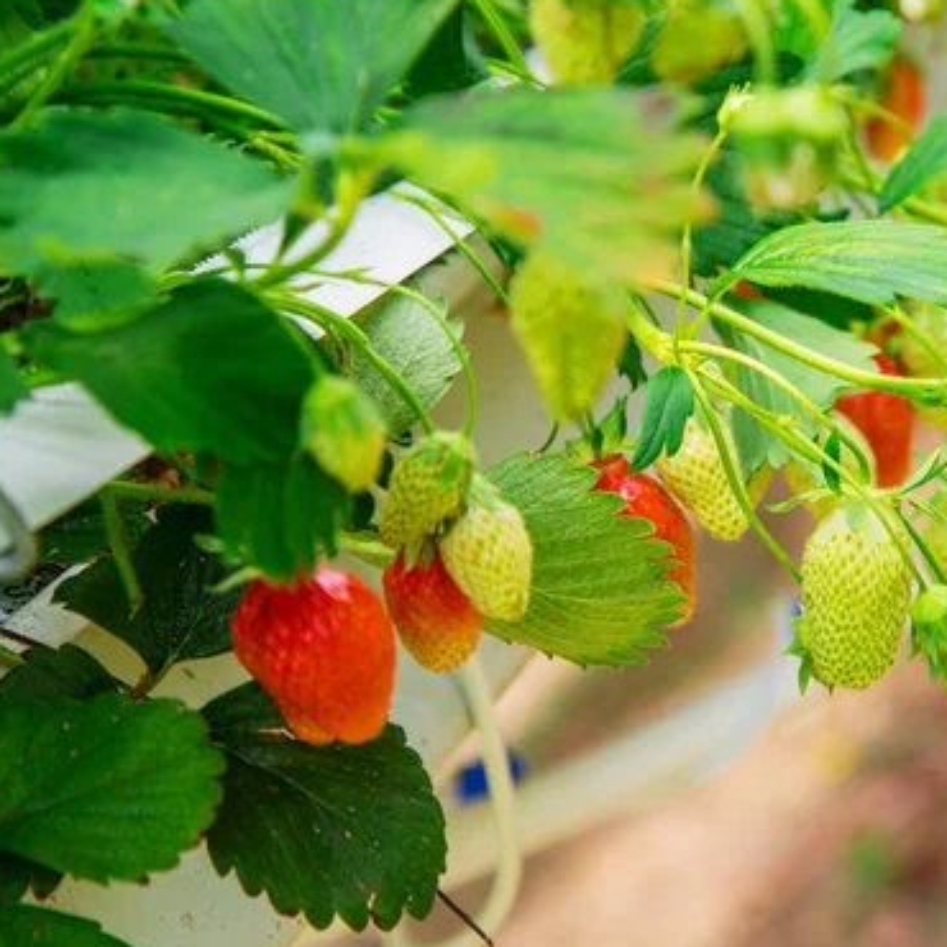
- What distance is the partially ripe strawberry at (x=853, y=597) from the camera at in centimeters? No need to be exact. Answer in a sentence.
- Measured from the camera, the partially ripe strawberry at (x=853, y=597) is 50cm away.
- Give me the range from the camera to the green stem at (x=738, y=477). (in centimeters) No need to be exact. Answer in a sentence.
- The distance from the camera to the green stem at (x=738, y=477) is 50cm.
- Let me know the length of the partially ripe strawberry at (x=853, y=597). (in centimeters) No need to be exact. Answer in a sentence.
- The true length of the partially ripe strawberry at (x=853, y=597), not its pixel size, is 4cm.
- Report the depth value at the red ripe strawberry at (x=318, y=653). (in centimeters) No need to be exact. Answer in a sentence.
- In camera coordinates, the red ripe strawberry at (x=318, y=653) has a depth of 47cm.
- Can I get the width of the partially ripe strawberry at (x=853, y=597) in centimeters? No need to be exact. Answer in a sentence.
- A grasp on the partially ripe strawberry at (x=853, y=597) requires a jaw opening of about 2cm.
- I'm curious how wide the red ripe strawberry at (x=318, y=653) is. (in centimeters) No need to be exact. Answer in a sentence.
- The physical width of the red ripe strawberry at (x=318, y=653) comes out to 4cm.
